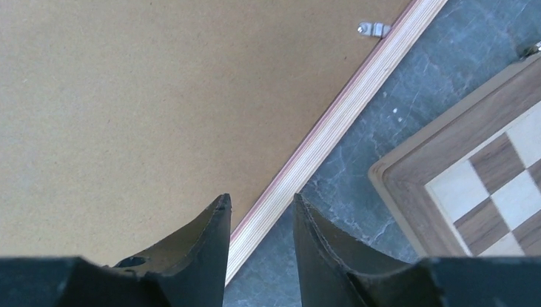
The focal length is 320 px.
[request] Work out how much farther the spot at (386, 98) lies from the camera than the spot at (136, 93) does. I need it in metres. Tell me briefly.
[reply] 0.029 metres farther.
[request] Give the 3D distance separating the spot at (211, 8) and the spot at (310, 184). I need it in metres. Tell me briefly.
[reply] Estimated: 0.129 metres.
[request] I need the actual distance from the spot at (94, 3) to the spot at (49, 267), not the on-screen one. I need it in metres. Tell me briefly.
[reply] roughly 0.200 metres
[request] If I'm looking through this camera, how far away is the spot at (211, 8) (metres)? Tell me briefly.
[reply] Estimated at 0.197 metres.
[request] Checking: how far is the spot at (86, 236) from my camera right now (metres)? Answer in a sentence.
[reply] It's roughly 0.195 metres from the lens.
[request] between the spot at (310, 184) and the spot at (49, 267) which is further from camera
Answer in a sentence.
[reply] The spot at (310, 184), it's more distant.
[request] Depth to the spot at (94, 3), please. I need it in metres. Tell me briefly.
[reply] Roughly 0.186 metres.
